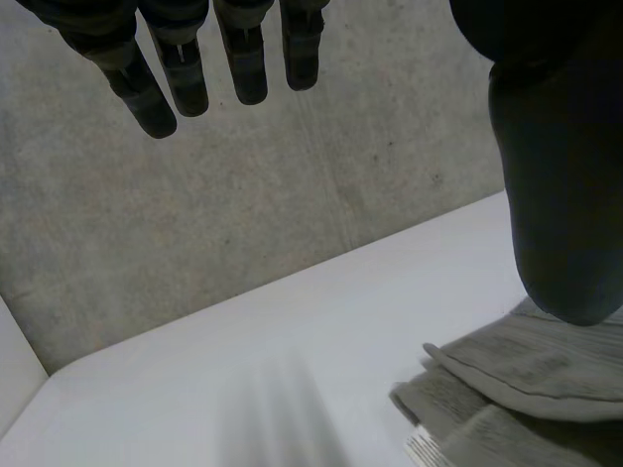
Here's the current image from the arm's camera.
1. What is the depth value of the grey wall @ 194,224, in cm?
about 68 centimeters
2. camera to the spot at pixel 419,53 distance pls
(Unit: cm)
about 71 centimeters
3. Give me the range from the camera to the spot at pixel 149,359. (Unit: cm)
about 58 centimeters
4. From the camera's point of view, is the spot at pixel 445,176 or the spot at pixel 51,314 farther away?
the spot at pixel 445,176
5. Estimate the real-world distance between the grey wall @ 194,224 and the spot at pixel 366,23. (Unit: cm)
about 46 centimeters
